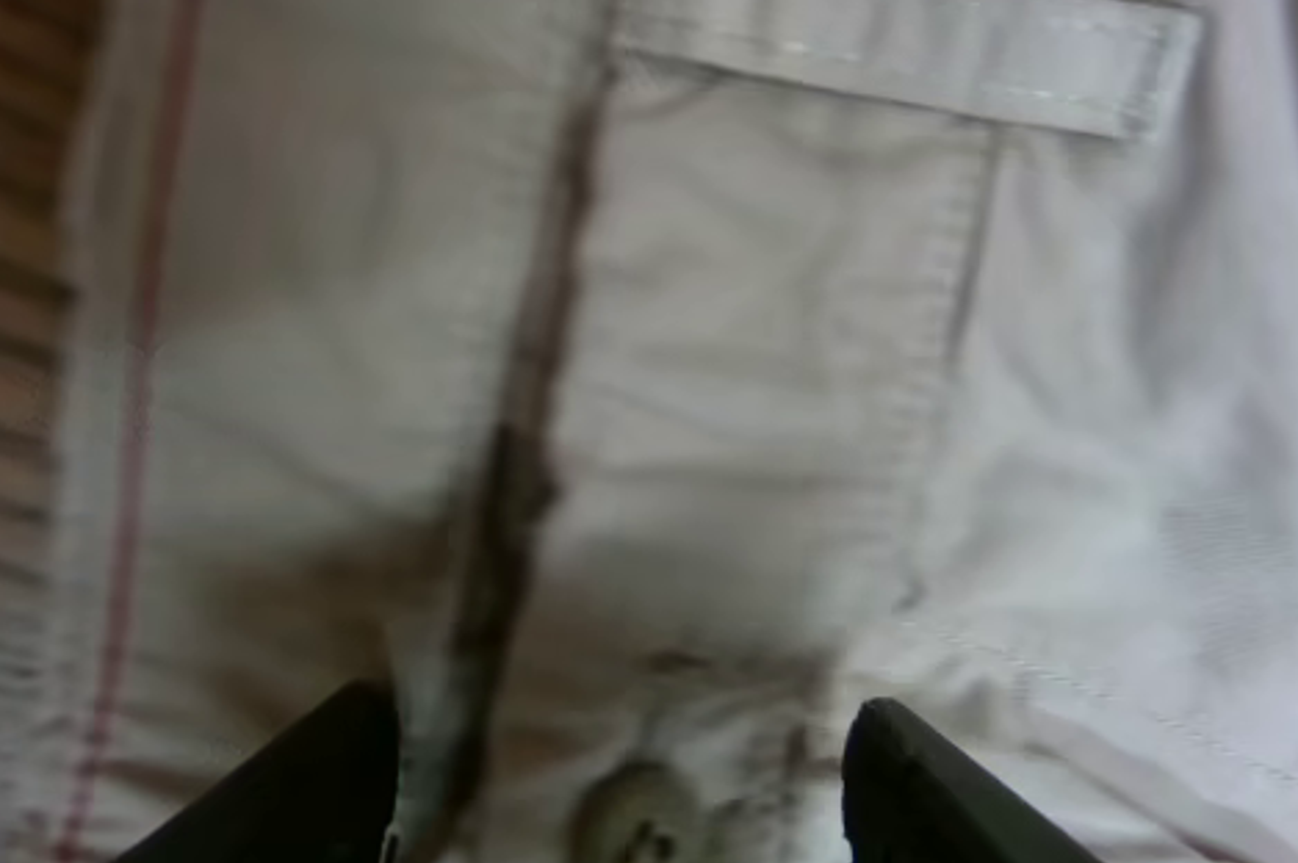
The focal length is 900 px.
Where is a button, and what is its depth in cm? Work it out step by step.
Pixel: (640, 822)
Opposite edges: (574, 836), (704, 836)
Span in the image = 704 - 574 = 130 px
Real span ≈ 1.5 cm
Distance from the camera = focal length · real span / span in the image = 900 · 1.5 / 130 = 10.4 cm
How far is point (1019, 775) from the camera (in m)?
0.118
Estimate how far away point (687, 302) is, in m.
0.091
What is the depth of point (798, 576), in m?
0.101
